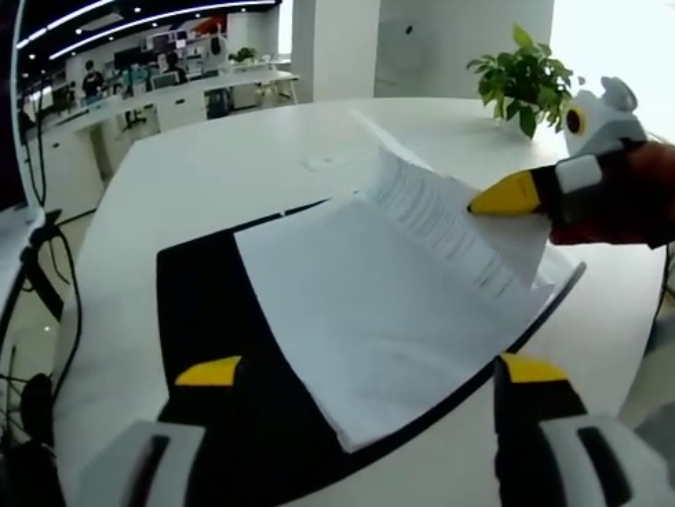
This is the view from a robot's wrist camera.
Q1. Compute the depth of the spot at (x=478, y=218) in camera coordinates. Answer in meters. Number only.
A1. 0.187

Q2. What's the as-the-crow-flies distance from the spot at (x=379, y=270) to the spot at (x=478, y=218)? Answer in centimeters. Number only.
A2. 13.4

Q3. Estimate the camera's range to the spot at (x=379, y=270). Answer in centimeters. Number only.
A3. 30.2

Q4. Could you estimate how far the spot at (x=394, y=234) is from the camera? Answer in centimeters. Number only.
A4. 34.7

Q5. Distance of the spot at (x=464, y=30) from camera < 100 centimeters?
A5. nope

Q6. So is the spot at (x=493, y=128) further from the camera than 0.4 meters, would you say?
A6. yep

